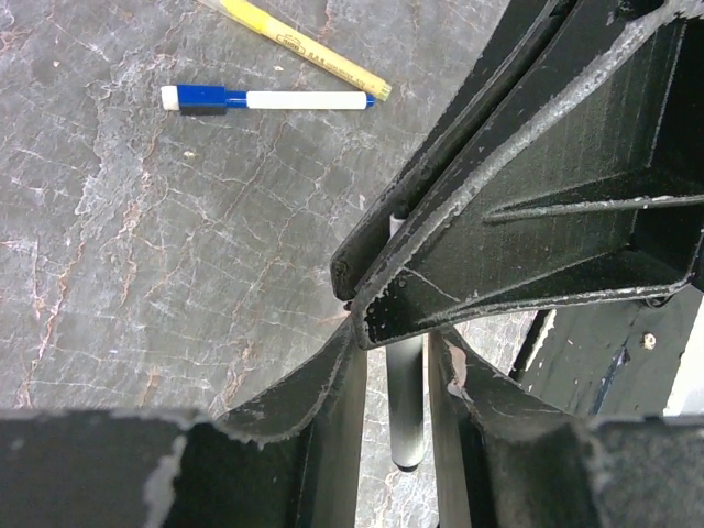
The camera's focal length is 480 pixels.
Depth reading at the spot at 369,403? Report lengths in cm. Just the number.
26.3

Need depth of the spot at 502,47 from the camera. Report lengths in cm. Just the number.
9.9

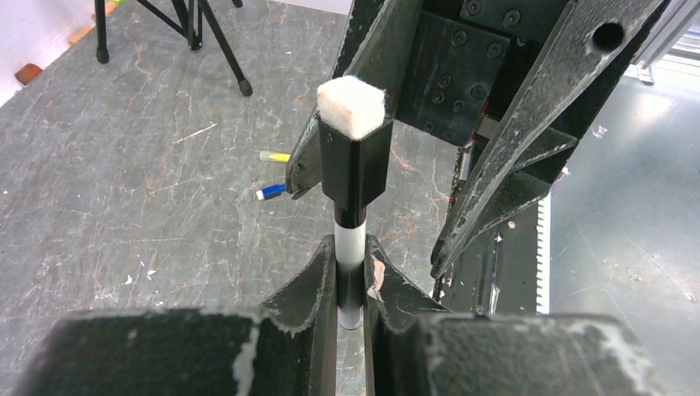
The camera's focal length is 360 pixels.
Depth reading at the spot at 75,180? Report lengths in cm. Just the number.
48.6

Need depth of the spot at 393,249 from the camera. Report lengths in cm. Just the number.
45.1

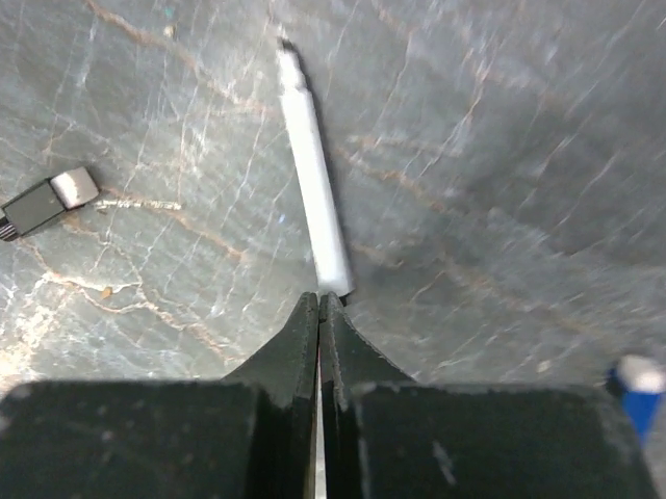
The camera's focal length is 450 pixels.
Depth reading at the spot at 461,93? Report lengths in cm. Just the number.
13.6

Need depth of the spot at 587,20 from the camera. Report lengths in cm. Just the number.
12.7

